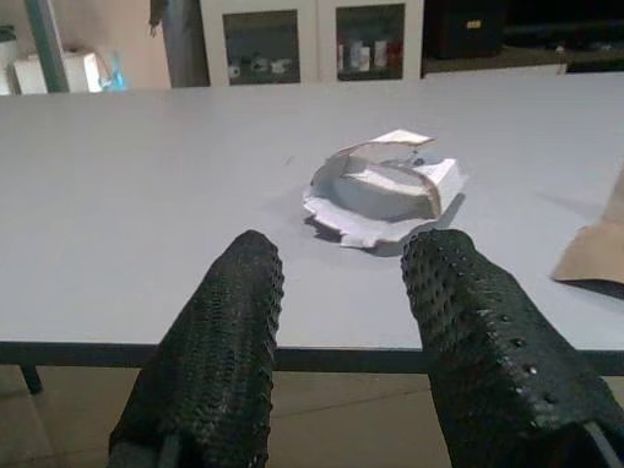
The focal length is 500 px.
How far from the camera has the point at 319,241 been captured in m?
0.34

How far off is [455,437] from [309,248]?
0.853ft

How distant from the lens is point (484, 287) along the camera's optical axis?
7.2 cm

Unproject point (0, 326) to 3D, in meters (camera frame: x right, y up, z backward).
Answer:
(-0.170, -0.050, -0.268)

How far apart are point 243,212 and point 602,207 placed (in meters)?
0.27

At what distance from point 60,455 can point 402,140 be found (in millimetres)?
968

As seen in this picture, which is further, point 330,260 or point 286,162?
point 286,162

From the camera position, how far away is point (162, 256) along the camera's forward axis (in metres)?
0.33

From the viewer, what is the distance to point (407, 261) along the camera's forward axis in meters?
0.10

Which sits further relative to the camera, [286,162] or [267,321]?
[286,162]

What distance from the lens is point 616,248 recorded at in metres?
0.31

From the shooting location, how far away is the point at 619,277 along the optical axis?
0.903 feet

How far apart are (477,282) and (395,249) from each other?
25.6 cm

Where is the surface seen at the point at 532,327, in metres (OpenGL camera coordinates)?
(0.029, -0.012, -0.066)

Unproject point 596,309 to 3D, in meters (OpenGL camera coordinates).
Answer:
(0.149, -0.039, -0.264)

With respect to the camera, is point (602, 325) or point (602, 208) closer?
point (602, 325)

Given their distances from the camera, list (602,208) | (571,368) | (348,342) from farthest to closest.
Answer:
(602,208), (348,342), (571,368)

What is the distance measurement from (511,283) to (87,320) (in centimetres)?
25.2

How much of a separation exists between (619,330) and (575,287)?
0.04m

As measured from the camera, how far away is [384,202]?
0.34m

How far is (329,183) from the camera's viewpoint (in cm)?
35.8

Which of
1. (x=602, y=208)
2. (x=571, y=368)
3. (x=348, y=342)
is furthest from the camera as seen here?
(x=602, y=208)

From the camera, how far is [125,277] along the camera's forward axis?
1.005ft
